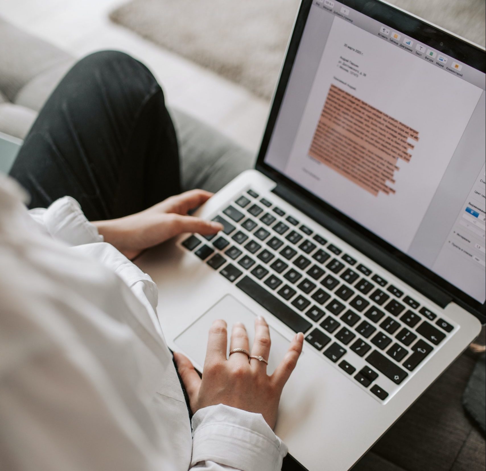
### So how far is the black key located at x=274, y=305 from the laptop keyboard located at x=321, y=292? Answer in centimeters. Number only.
5.2

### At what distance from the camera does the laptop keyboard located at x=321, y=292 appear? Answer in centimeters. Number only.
77.6

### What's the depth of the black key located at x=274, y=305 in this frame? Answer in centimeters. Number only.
76.8

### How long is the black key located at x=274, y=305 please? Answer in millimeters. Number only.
87

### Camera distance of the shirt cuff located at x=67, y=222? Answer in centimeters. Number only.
73.8

